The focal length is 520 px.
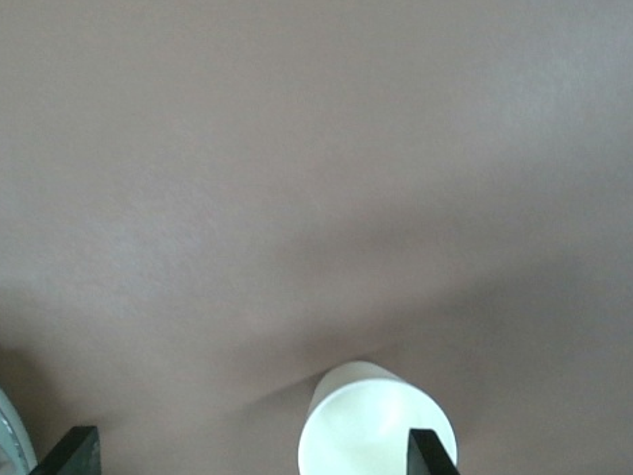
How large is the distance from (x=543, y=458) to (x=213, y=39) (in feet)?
1.119

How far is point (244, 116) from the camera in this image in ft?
1.089

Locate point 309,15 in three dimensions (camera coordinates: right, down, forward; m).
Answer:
(-0.005, -0.139, 0.334)

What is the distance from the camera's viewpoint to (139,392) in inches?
12.92

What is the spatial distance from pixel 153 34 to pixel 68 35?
0.054 m

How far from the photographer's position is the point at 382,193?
33.6 cm

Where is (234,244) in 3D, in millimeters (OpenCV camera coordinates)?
(-53, 5, 331)

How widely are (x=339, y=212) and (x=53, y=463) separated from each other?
9.37 inches

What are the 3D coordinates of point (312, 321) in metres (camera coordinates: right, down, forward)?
(-0.003, 0.054, 0.333)

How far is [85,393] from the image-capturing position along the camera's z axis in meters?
0.326

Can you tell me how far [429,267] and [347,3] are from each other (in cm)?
17.4

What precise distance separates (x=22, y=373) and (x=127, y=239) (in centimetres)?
11.2

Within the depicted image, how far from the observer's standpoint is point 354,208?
335 mm

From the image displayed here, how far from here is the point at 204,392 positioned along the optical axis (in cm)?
33.0

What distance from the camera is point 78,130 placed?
32.7 cm

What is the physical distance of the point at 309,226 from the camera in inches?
13.13

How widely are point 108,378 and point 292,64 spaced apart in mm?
233

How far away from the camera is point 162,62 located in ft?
1.082
